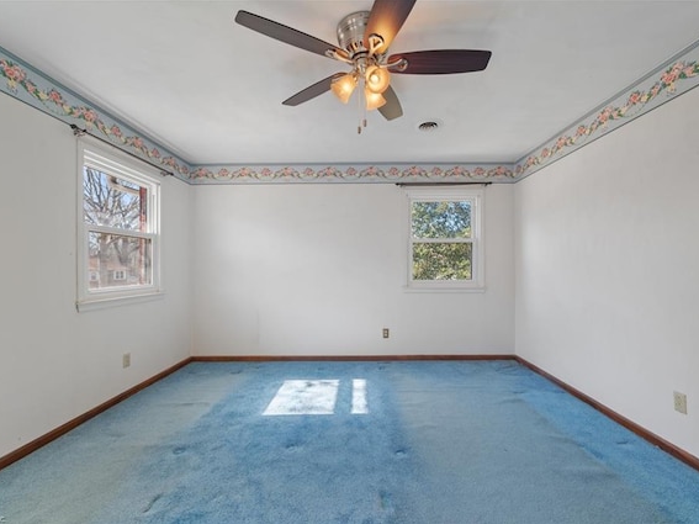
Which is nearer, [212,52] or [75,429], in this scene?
[212,52]

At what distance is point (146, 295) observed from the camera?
2.98 meters

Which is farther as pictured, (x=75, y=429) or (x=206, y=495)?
(x=75, y=429)

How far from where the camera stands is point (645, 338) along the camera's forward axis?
79.0 inches

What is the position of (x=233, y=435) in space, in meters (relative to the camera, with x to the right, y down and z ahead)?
(-0.76, 1.15, 2.11)

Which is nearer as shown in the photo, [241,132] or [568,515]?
[568,515]

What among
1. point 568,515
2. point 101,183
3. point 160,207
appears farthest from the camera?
point 160,207

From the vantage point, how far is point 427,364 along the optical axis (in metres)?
3.54

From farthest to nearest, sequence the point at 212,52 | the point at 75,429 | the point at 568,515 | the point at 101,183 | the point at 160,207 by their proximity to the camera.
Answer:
the point at 160,207, the point at 101,183, the point at 75,429, the point at 212,52, the point at 568,515

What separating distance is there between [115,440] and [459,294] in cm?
331

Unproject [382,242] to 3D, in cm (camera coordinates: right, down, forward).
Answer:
(39, -23, 369)

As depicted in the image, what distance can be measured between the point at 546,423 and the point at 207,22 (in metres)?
3.16

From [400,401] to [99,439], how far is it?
2.09 metres

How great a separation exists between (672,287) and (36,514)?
11.5 ft

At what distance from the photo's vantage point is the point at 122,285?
281 cm

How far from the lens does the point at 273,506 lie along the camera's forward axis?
151cm

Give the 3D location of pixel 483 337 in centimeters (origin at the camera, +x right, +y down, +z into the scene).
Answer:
(158, 88, 367)

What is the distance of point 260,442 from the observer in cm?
203

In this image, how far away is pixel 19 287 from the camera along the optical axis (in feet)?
6.20

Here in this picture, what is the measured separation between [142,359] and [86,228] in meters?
1.26

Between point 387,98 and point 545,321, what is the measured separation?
263 cm

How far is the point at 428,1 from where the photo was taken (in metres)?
1.40

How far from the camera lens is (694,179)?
66.7 inches
